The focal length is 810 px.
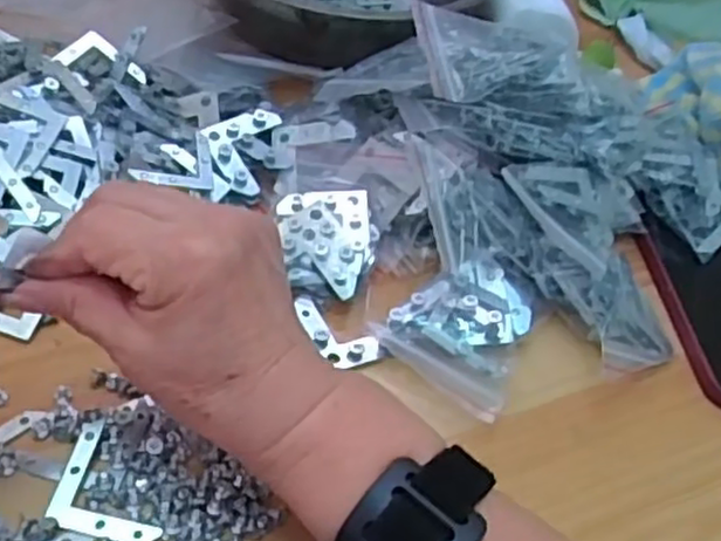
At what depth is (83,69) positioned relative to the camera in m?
0.451

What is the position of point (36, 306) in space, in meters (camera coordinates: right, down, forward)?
(-0.112, 0.012, 0.280)

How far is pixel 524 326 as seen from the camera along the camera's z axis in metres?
0.386

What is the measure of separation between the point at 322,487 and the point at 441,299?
0.460ft

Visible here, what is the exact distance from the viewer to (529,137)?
427mm

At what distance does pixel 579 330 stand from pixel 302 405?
0.590 feet

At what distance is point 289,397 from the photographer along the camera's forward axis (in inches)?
10.50

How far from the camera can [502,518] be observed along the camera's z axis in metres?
0.262

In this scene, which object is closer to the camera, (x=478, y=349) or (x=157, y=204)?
(x=157, y=204)

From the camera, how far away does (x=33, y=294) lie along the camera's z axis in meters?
0.279

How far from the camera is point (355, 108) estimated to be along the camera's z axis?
471mm

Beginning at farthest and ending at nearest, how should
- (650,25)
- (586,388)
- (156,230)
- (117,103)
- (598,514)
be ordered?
(650,25) → (117,103) → (586,388) → (598,514) → (156,230)

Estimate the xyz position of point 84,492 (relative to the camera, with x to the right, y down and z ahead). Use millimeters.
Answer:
(-103, 83, 304)

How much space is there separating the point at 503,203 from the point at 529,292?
0.047 meters

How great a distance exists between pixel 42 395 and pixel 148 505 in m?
0.071

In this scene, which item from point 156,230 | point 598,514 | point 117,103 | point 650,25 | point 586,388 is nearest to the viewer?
point 156,230

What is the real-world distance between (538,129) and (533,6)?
16.4 centimetres

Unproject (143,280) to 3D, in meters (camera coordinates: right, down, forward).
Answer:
(-0.068, 0.003, 0.253)

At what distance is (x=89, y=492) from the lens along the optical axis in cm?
30.4

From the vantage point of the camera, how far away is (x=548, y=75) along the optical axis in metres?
0.414

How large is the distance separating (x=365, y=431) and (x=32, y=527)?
13.0 centimetres

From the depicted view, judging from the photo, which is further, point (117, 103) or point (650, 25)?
point (650, 25)

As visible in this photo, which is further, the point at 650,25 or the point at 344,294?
the point at 650,25
